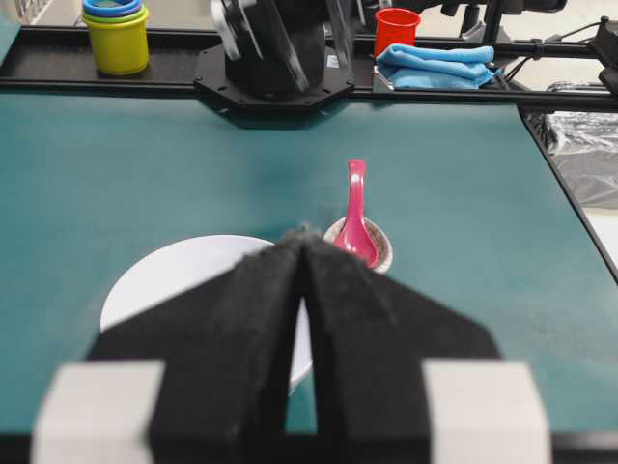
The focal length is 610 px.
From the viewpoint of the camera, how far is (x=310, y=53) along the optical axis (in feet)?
2.238

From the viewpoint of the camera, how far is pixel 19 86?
740 mm

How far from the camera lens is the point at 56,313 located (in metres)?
0.452

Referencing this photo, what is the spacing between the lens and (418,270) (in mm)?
511

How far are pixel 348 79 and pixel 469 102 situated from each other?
156 mm

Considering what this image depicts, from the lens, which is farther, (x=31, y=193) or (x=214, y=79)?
(x=214, y=79)

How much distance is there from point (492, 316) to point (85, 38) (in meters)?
0.678

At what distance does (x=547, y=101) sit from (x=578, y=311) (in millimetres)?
368

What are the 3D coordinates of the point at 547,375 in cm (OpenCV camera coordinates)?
(17.4, 10.3, 42.7)

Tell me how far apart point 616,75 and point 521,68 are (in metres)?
0.180

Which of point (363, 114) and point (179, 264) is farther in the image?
point (363, 114)

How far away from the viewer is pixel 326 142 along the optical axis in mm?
674

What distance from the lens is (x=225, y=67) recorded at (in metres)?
0.748

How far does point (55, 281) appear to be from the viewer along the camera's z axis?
47.9 cm

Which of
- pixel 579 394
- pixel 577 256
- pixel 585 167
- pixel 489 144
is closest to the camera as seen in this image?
pixel 579 394

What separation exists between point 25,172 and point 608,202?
47.72 inches

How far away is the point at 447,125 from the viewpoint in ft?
2.364

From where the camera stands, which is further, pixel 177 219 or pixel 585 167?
pixel 585 167

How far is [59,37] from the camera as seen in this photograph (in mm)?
858

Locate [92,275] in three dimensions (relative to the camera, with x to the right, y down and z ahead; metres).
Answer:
(-0.163, 0.038, 0.486)

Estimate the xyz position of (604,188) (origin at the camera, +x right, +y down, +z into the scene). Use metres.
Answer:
(0.666, -0.084, 1.330)

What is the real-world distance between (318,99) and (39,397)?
45.1cm

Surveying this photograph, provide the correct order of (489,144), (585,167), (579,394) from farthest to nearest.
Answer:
(585,167) → (489,144) → (579,394)
